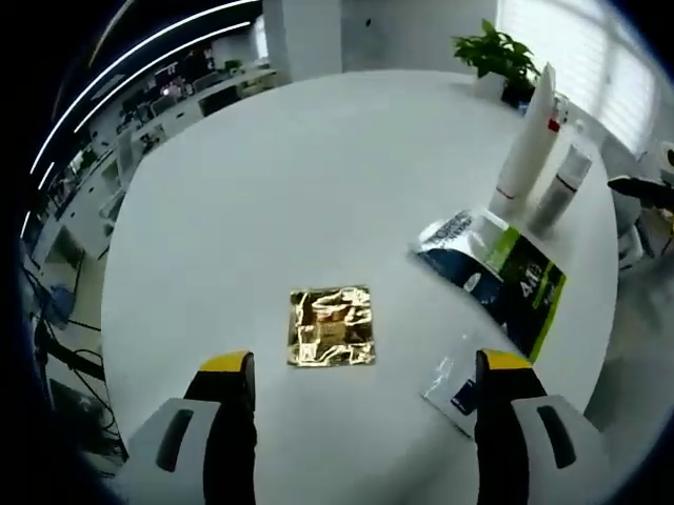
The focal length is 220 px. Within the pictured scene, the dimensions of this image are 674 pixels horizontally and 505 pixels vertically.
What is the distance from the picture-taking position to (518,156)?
0.514 feet

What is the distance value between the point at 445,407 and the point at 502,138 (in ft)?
1.69

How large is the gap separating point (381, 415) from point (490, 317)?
11.6 cm

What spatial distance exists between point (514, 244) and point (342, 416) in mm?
226

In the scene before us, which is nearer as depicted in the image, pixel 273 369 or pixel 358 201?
pixel 273 369

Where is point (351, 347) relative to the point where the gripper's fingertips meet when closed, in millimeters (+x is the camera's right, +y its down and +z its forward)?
(-3, 13, 28)

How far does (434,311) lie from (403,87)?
744 millimetres

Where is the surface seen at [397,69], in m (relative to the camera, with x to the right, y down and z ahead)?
(0.214, -1.042, 0.878)

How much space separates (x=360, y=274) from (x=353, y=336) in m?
0.05

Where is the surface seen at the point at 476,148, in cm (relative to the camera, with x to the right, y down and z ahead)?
(20.8, -19.5, 31.8)

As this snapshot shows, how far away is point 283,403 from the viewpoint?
0.420 feet

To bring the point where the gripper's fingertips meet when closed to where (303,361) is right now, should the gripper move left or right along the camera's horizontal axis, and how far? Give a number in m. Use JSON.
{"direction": "left", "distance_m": 0.037}

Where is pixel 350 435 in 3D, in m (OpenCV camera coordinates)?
(-0.006, 0.118, 0.116)

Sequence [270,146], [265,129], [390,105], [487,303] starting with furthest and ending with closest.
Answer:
1. [390,105]
2. [265,129]
3. [270,146]
4. [487,303]

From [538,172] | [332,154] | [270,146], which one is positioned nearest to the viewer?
[538,172]

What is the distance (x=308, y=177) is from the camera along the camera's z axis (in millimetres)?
264

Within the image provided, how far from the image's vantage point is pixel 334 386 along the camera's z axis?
13.6 centimetres

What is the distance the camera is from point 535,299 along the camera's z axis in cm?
16.0

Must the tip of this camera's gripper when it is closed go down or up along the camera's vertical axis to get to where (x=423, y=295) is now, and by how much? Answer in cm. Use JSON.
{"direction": "up", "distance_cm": 2.2}

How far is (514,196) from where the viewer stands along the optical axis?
0.638 feet

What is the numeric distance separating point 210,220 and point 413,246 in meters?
0.24

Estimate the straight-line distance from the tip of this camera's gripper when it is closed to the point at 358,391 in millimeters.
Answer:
42

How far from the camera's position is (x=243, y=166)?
0.968 ft

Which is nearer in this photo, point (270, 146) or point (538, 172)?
point (538, 172)

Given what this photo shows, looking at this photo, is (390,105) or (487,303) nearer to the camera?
(487,303)

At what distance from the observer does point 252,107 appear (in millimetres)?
516

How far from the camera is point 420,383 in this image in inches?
5.33
